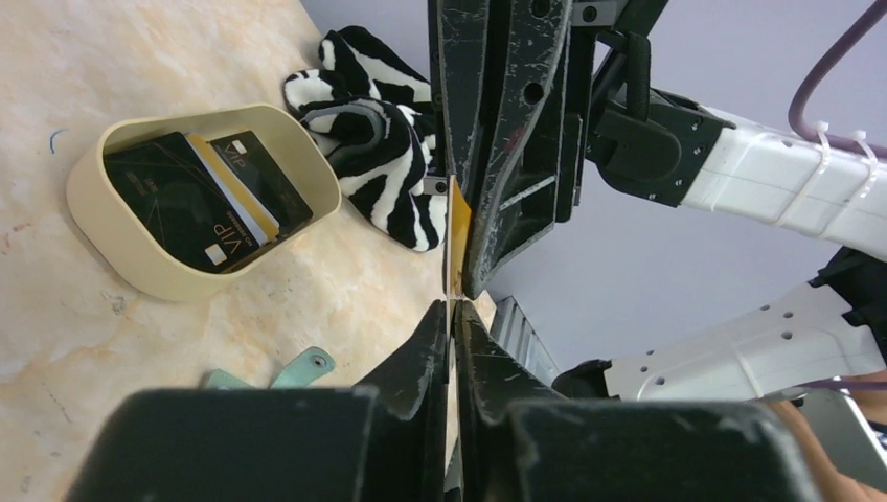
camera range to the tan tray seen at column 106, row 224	22.5 centimetres.
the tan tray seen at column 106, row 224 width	10.0 centimetres.
